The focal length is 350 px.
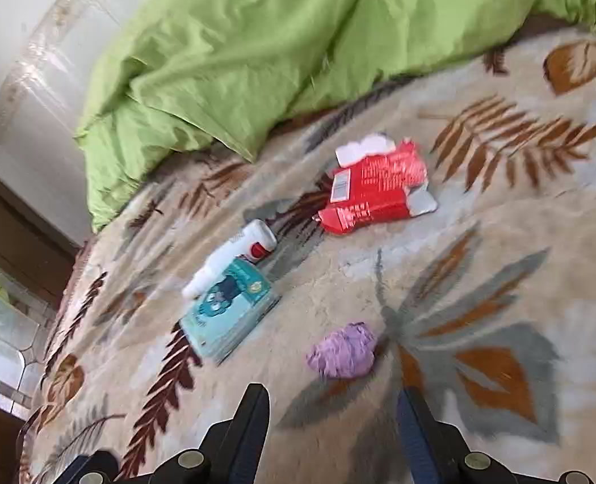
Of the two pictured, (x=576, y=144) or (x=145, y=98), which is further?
(x=145, y=98)

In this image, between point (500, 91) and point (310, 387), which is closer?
point (310, 387)

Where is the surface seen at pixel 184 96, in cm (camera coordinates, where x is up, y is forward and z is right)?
(19.8, 42.1, -15.2)

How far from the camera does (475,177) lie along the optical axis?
0.23 meters

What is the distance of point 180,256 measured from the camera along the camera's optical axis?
38.2cm

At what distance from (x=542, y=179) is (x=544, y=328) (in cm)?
11.3

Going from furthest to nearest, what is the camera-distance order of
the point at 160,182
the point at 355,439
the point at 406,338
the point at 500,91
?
the point at 160,182 → the point at 500,91 → the point at 406,338 → the point at 355,439

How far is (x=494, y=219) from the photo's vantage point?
195 mm

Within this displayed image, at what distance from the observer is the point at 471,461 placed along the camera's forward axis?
0.06m

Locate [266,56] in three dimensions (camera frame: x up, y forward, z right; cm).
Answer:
(23.3, 39.0, -4.3)

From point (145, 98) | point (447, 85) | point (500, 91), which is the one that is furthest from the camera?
point (145, 98)

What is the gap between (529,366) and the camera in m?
0.13

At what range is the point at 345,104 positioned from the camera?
42.4cm

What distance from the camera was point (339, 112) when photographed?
1.366ft

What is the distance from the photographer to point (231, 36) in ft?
1.28

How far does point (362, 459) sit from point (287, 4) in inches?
19.24

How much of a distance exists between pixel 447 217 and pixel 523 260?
0.209ft

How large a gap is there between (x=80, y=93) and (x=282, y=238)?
33.61 inches

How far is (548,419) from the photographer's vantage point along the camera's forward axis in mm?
109

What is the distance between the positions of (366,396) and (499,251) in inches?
4.47

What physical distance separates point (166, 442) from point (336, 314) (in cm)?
16.4

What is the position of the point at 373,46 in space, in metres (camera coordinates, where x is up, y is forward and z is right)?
(0.261, 0.400, 0.090)

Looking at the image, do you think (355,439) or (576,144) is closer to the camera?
(355,439)
